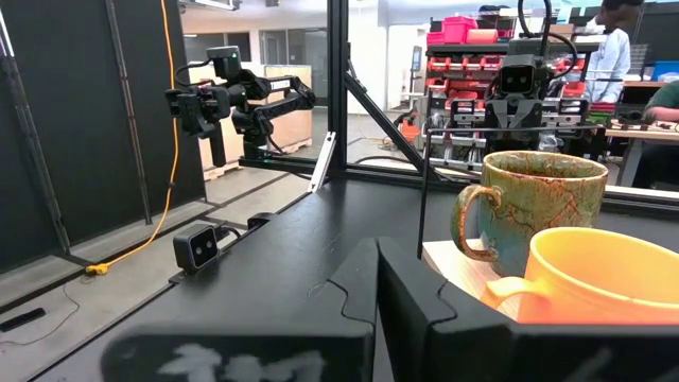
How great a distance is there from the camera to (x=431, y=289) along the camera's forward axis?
0.070 m

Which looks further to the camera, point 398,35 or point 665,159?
point 398,35

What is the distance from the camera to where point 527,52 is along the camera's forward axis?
1.744ft

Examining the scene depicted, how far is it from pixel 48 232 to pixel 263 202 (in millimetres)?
1403

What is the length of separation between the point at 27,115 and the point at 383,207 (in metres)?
1.974

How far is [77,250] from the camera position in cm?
219.4

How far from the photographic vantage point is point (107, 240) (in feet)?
7.638

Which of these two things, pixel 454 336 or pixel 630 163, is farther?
pixel 630 163

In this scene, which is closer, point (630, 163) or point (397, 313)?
point (397, 313)

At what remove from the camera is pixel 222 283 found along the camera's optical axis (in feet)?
1.341

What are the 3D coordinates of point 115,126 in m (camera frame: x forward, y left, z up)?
(2.052, 1.352, 0.398)

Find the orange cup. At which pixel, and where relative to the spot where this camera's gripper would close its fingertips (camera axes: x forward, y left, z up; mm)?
[605,277], offset (119, -168, -38)

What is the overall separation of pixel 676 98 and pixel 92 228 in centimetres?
363.2

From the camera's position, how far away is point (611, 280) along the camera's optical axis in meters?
0.227

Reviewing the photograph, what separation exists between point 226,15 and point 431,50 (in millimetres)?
3118

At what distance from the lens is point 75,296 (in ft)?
5.848

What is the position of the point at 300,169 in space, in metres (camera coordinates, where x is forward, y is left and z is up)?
(0.868, 0.097, 0.060)

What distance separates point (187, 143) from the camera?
255.0 centimetres
